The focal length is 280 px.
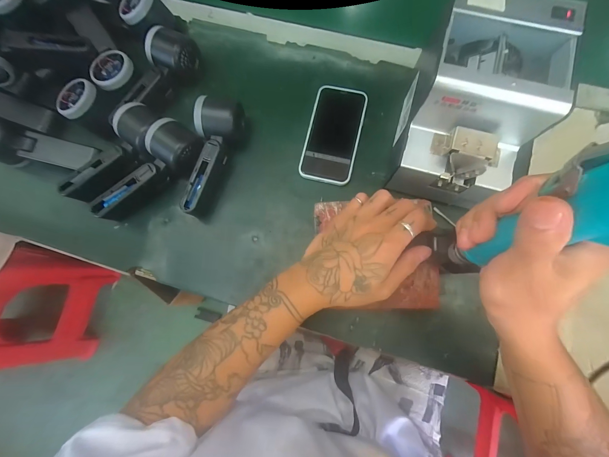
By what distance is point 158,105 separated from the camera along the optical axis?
0.404 metres

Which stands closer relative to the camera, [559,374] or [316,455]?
[559,374]

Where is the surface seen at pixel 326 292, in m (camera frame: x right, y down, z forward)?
(0.023, 0.065, 0.282)

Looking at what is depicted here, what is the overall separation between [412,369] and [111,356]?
1211 millimetres

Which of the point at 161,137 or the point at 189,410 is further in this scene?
the point at 161,137

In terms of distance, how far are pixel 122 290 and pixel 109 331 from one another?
0.166m

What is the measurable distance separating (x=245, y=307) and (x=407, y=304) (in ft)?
0.603

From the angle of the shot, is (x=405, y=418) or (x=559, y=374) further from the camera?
(x=405, y=418)

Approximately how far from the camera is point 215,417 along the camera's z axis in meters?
0.282

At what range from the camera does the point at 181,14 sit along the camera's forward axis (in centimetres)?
44.3

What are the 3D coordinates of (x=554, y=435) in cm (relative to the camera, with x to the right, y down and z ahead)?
(20.6, 17.1, 22.8)

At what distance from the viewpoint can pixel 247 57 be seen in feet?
1.421

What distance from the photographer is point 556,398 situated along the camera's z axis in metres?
0.218

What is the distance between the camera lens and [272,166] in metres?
0.398

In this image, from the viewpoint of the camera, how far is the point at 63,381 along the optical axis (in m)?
1.072

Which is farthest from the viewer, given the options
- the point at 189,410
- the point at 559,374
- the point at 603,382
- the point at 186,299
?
the point at 186,299

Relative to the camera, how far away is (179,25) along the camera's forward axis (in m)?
0.437

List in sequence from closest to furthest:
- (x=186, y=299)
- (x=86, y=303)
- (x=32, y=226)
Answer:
1. (x=32, y=226)
2. (x=186, y=299)
3. (x=86, y=303)

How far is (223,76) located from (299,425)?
496 millimetres

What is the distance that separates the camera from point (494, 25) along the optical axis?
27.8cm

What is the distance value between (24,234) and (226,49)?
0.414 m

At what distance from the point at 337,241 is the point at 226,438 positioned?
23.3 cm

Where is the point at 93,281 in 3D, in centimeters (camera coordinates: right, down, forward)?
(-77.5, 19.4, 101.7)
